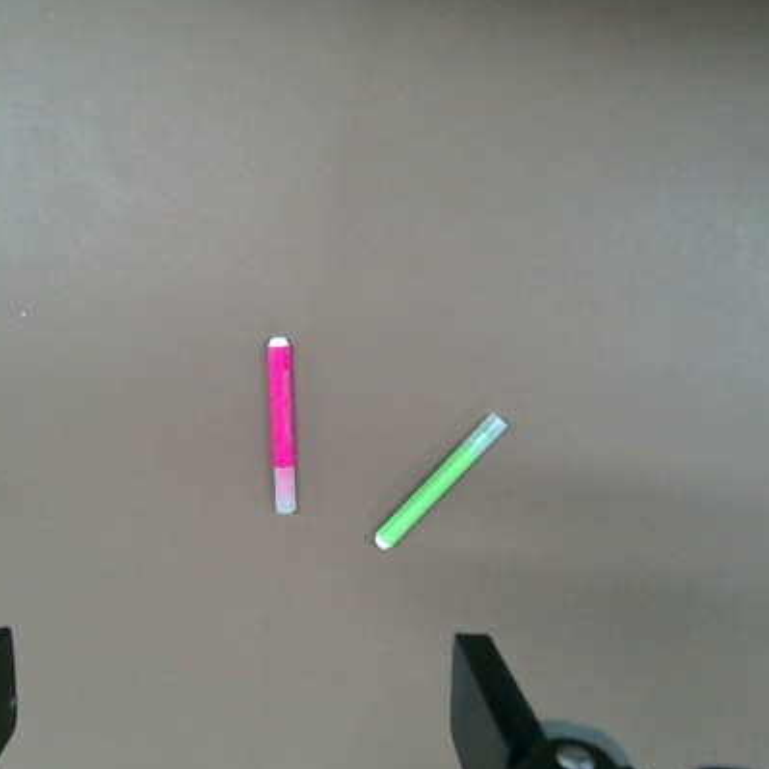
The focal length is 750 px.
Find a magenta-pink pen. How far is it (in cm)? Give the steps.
Location: (278, 347)
Edge pixels: (278, 338), (285, 513)
Apparent size = √((285 − 278)² + (513 − 338)²) = 175 px
True size ≈ 13.4 cm
Distance = focal length × true size ÷ apparent size = 750 × 13.4 ÷ 175 = 57.4 cm
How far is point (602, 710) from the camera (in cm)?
58.2
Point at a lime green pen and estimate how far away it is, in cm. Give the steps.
Location: (459, 463)
Edge pixels: (378, 546), (499, 419)
Apparent size = √((499 − 378)² + (546 − 419)²) = 175 px
True size ≈ 13.2 cm
Distance = focal length × true size ÷ apparent size = 750 × 13.2 ÷ 175 = 56.6 cm
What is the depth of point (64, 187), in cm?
55.8
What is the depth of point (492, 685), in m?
0.125
